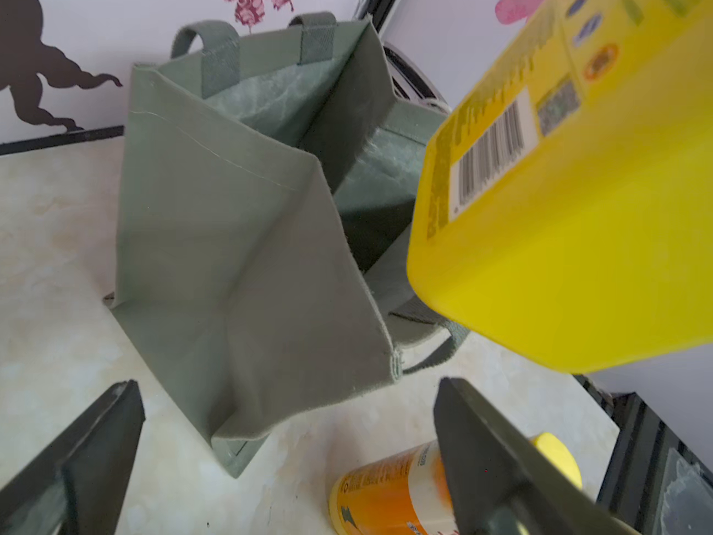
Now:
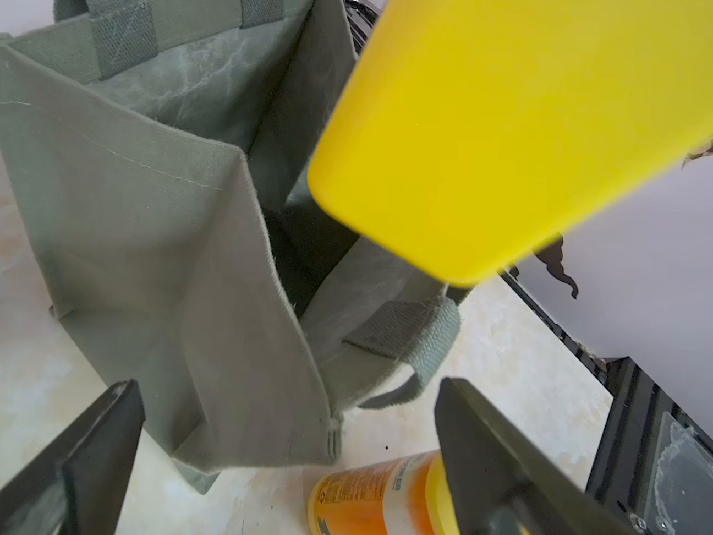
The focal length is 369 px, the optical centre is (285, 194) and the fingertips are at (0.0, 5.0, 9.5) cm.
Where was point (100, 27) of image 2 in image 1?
[207, 59]
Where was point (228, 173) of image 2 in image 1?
[304, 176]
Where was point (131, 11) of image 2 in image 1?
[226, 48]
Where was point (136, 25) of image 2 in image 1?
[228, 59]
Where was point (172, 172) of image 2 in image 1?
[260, 173]
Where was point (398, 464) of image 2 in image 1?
[420, 447]
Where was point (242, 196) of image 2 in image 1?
[318, 193]
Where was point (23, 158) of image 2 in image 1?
[139, 158]
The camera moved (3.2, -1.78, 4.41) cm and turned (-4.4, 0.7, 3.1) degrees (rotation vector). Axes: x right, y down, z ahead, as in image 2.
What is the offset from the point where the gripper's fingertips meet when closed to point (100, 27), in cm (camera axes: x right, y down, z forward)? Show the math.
Same point in image 1: (207, 59)
Lens distortion: small
Without the rotation = (207, 59) rotated by (4.4, -0.7, -3.1) degrees = (192, 30)
Parallax in x = 192 − 100 = 92 px
Pixels from centre = 192 − 285 = -93 px
Depth = (focal length × move right − pixels from centre × move ahead) ÷ parallax = (369 × 3.2 − (-93) × 4.41) ÷ 92 = (1180.8 − (-410.13)) ÷ 92 = 1590.93 ÷ 92 = 17.3 cm
Right of the camera ≈ -8.7 cm
Down from the camera ≈ -7.4 cm
Offset = (right, down, depth) − fingertips = (-8.7, -7.4, 17.3) − (0.0, 5.0, 9.5) = (-8.7, -12.4, 7.8) cm
Is that point where the fingertips would close? no
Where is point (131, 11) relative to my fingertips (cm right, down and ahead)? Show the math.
Same point in image 1: (226, 48)
Lens distortion: small
Without the rotation = (226, 48) rotated by (4.4, -0.7, -3.1) degrees = (210, 17)
Parallax in x = 210 − 131 = 79 px
Pixels from centre = 210 − 285 = -75 px
Depth = (focal length × move right − pixels from centre × move ahead) ÷ parallax = (369 × 3.2 − (-75) × 4.41) ÷ 79 = (1180.8 − (-330.75)) ÷ 79 = 1511.55 ÷ 79 = 19.1 cm
Right of the camera ≈ -8.0 cm
Down from the camera ≈ -8.9 cm
Offset = (right, down, depth) − fingertips = (-8.0, -8.9, 19.1) − (0.0, 5.0, 9.5) = (-8.0, -13.9, 9.6) cm
Is that point where the fingertips would close? no
